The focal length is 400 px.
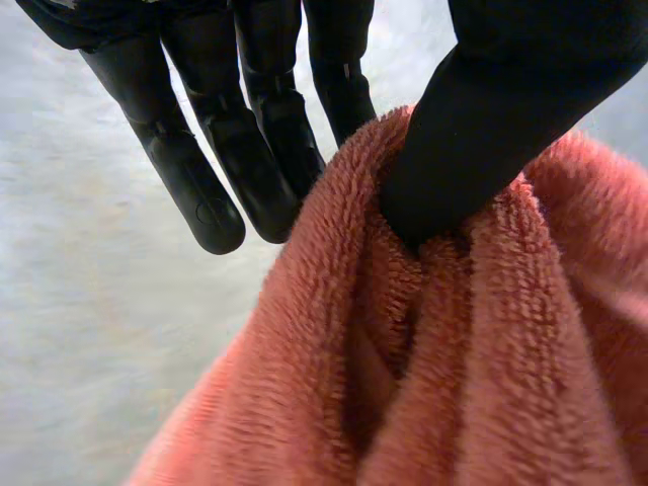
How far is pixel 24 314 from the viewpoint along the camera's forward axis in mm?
549

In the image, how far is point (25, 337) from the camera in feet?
1.768

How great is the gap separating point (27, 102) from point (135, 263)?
0.350m

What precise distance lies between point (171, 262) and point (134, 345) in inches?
5.09

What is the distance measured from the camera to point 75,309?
560 millimetres

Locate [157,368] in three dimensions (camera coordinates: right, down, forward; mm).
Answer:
(-233, 169, 550)

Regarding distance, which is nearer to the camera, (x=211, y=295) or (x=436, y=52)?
(x=211, y=295)

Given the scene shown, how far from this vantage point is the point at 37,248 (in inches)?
22.90

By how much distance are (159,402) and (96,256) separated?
0.771ft

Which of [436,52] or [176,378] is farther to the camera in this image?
[436,52]

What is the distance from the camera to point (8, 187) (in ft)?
1.989

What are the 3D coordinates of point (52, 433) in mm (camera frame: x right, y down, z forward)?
(-350, 241, 505)

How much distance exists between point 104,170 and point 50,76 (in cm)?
21.7

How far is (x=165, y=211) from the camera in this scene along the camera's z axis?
2.069 feet

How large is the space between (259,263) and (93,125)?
1.221ft

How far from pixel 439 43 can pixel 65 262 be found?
32.91 inches

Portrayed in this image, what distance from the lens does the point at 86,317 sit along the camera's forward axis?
0.559 meters

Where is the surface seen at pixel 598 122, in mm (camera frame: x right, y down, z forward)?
(588, -268, 845)

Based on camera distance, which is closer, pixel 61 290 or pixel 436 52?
pixel 61 290

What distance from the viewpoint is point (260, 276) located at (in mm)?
618

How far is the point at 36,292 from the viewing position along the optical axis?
1.840ft
